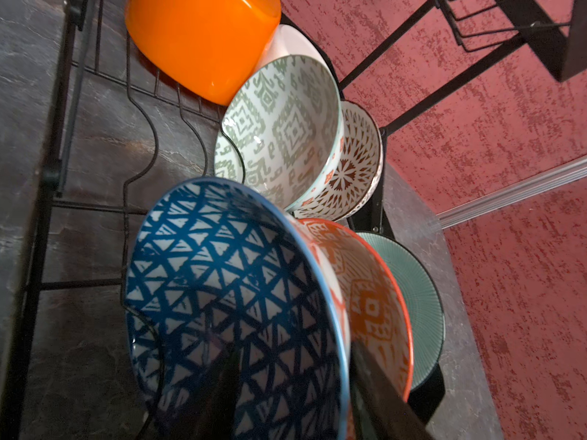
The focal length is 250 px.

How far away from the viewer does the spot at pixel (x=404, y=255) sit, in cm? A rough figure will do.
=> 19 cm or so.
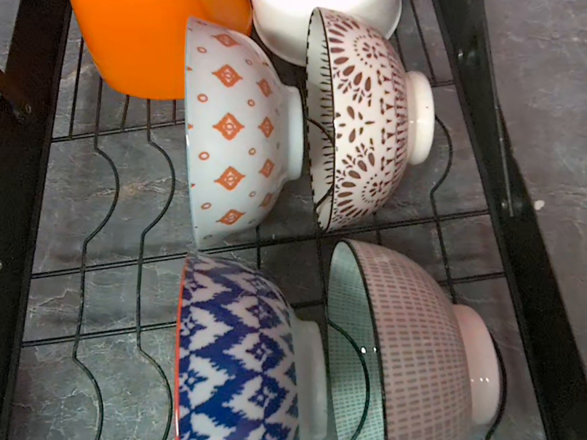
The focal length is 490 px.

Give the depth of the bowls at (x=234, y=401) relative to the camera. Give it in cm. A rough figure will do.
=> Roughly 17 cm.
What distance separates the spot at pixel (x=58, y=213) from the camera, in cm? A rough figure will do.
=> Estimated at 34 cm.
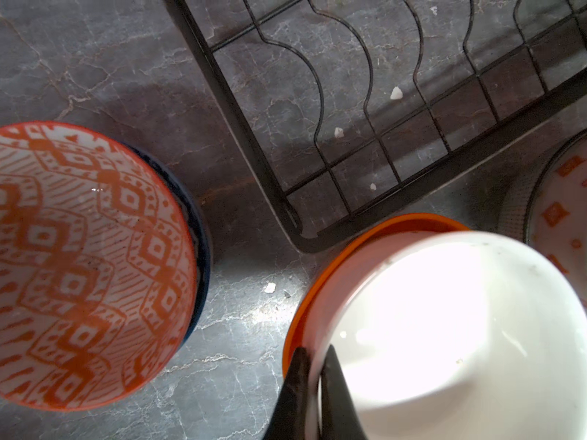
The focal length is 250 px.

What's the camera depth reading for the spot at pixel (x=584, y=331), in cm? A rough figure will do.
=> 8 cm from the camera.
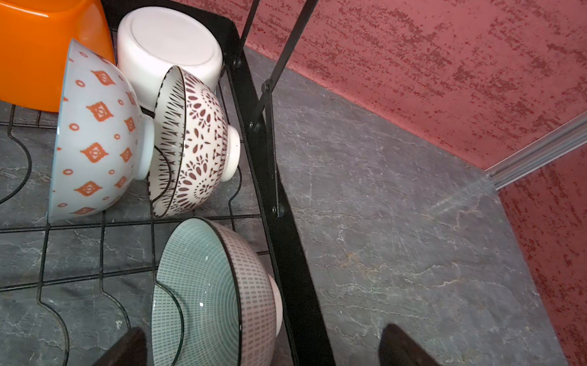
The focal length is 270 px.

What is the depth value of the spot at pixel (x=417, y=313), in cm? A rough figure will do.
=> Maybe 33 cm.
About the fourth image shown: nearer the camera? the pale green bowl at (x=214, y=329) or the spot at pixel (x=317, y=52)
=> Should be the pale green bowl at (x=214, y=329).
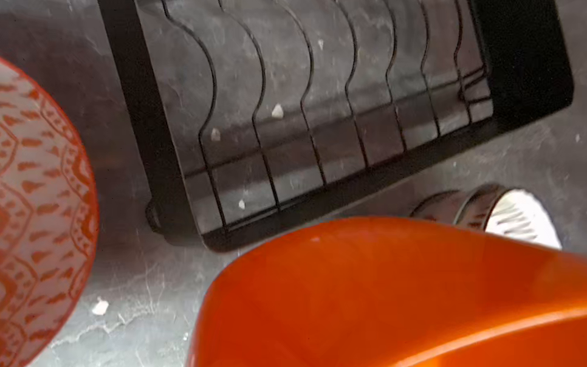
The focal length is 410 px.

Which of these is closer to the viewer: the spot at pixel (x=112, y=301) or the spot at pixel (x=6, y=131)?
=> The closer one is the spot at pixel (x=6, y=131).
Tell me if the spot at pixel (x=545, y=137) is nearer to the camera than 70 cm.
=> yep
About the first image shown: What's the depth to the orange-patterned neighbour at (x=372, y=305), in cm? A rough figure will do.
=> Around 13 cm.
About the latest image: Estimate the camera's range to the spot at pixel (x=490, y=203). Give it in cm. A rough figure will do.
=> Approximately 23 cm.
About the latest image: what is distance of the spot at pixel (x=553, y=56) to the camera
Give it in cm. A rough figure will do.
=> Around 33 cm.
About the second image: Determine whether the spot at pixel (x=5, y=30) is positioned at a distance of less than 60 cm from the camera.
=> yep
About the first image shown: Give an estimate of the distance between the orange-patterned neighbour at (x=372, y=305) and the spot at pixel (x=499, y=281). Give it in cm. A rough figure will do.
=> Close to 70 cm.
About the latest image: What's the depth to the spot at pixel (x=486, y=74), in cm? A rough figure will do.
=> About 36 cm.
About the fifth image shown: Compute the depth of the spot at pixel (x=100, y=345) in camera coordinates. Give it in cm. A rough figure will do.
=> Maybe 20 cm.
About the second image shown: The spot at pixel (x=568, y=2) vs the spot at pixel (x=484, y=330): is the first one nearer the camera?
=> nope
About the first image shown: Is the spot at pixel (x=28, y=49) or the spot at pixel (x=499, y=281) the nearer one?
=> The spot at pixel (x=28, y=49) sits closer.
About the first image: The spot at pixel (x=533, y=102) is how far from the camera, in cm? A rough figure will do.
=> Close to 50 cm.
